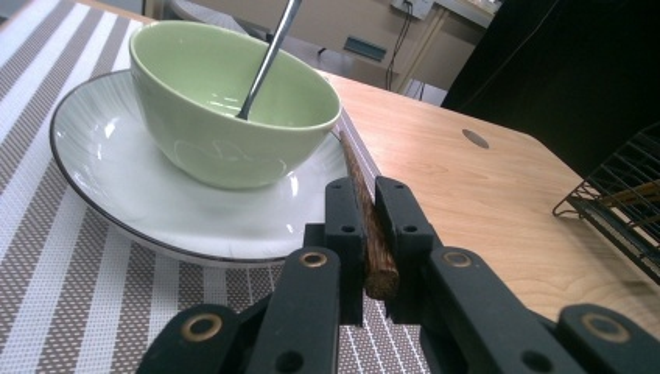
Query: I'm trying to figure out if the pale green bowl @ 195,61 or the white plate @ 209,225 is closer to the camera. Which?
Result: white plate
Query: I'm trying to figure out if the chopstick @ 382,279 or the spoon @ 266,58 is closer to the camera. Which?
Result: chopstick
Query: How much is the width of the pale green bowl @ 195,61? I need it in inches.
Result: 3.9
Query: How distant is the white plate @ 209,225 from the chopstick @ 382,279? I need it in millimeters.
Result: 136
